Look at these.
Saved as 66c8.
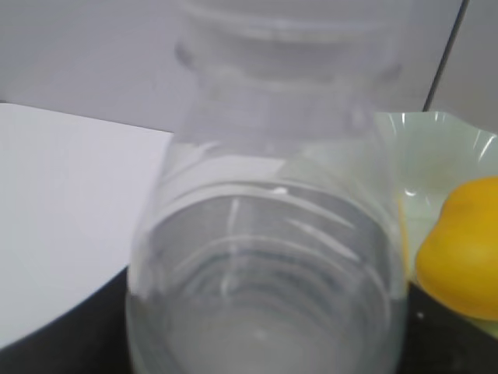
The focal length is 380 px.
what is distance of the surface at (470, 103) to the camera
The range from the camera to the surface at (470, 103) is 290 millimetres.
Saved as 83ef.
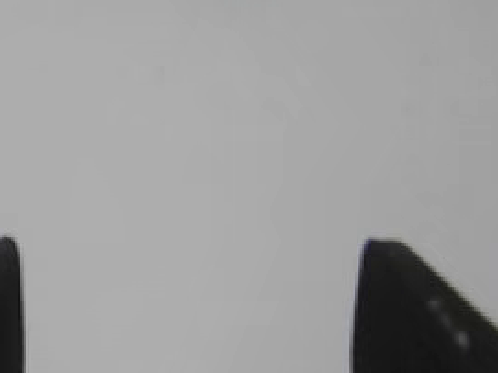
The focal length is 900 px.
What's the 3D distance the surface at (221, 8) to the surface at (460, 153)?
Between the surface at (221, 8) and the surface at (460, 153), the distance is 143 millimetres.
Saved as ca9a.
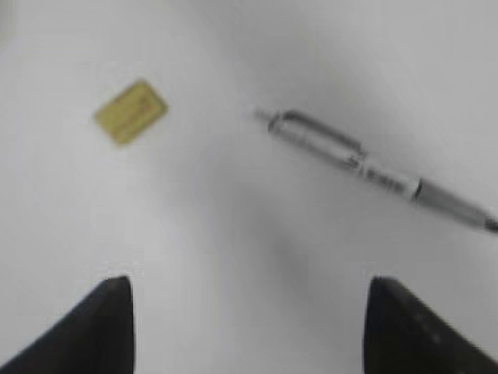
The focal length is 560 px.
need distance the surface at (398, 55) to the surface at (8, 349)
A straight line from the surface at (398, 55) to the surface at (8, 349) would be 264 millimetres long.
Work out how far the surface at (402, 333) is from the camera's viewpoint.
Looking through the camera, the surface at (402, 333) is about 97 millimetres away.
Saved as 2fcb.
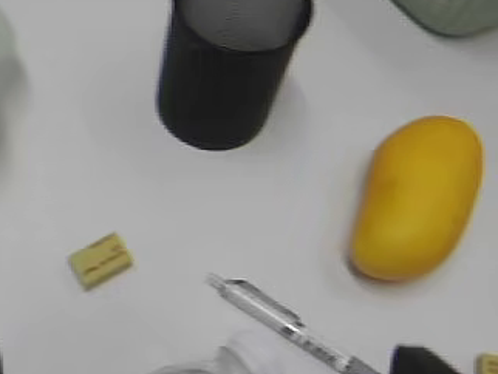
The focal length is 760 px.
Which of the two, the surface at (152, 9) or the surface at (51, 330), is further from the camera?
Of the surface at (152, 9) and the surface at (51, 330), the one sitting further away is the surface at (152, 9).
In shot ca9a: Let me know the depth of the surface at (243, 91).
In camera coordinates, the surface at (243, 91) has a depth of 295 millimetres.
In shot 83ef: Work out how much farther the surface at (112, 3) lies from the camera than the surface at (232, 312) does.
Behind the surface at (232, 312), at a greater camera distance, sits the surface at (112, 3), by 92 millimetres.
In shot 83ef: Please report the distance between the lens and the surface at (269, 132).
The distance from the camera to the surface at (269, 132) is 432 millimetres.
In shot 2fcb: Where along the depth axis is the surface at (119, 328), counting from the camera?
Judging by eye, the surface at (119, 328) is 421 millimetres from the camera.
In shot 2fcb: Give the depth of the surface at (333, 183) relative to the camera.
The distance from the camera to the surface at (333, 183) comes out to 495 millimetres.
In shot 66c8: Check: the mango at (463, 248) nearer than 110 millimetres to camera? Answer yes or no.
No
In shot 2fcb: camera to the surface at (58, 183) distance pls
The surface at (58, 183) appears at a camera distance of 458 millimetres.
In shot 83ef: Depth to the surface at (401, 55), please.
Along the camera's viewing axis, the surface at (401, 55) is 469 millimetres out.
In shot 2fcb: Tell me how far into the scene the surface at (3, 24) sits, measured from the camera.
The depth of the surface at (3, 24) is 445 millimetres.
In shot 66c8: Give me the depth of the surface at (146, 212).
The z-distance from the camera to the surface at (146, 212) is 247 millimetres.
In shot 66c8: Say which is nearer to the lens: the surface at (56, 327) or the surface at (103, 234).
Between the surface at (56, 327) and the surface at (103, 234), the lens is nearest to the surface at (56, 327).
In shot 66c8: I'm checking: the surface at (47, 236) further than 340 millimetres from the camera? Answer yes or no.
No
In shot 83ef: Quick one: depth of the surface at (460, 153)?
The surface at (460, 153) sits 437 millimetres from the camera.
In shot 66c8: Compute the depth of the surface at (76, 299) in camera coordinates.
Looking through the camera, the surface at (76, 299) is about 188 millimetres away.
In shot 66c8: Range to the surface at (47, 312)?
The depth of the surface at (47, 312) is 181 millimetres.
